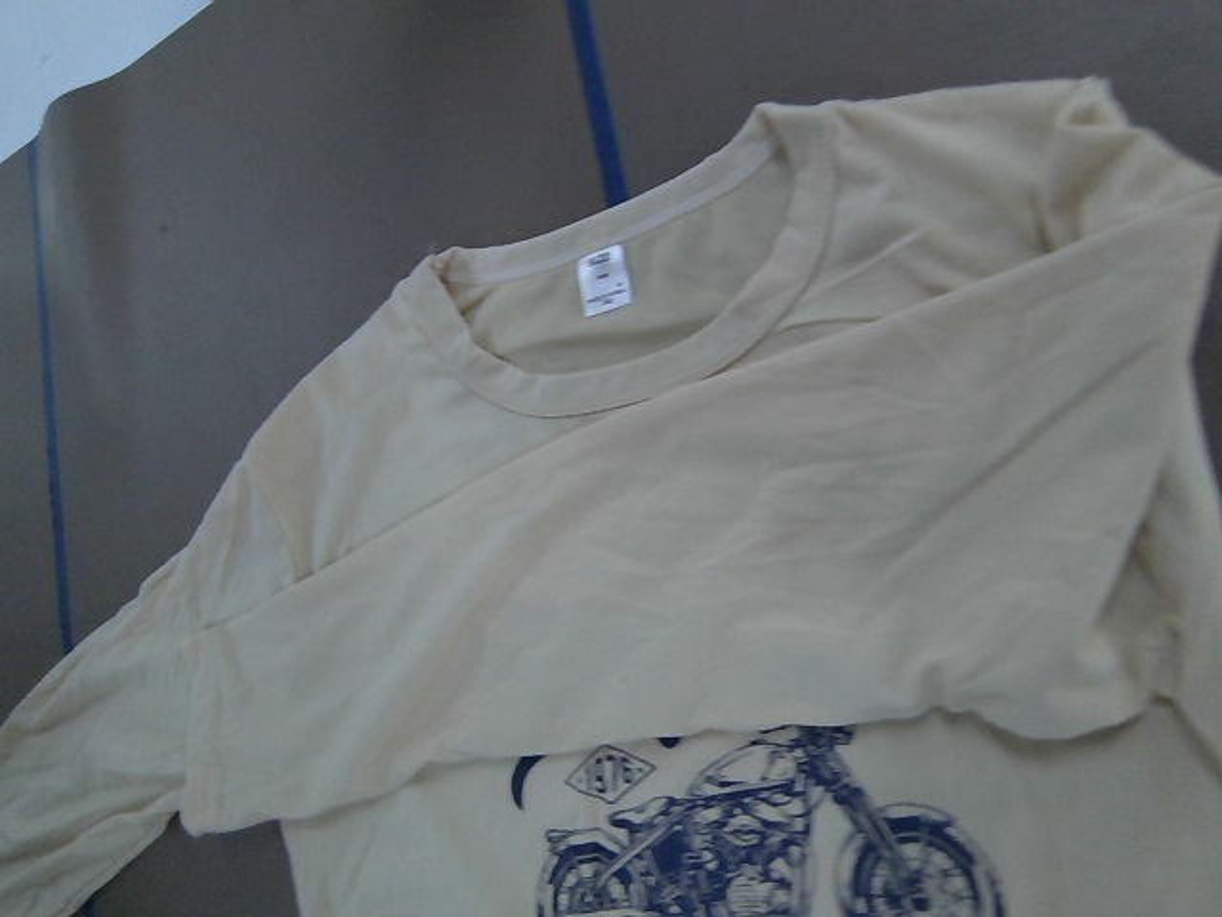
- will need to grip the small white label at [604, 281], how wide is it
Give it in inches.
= 0.8
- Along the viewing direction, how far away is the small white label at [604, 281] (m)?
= 0.361
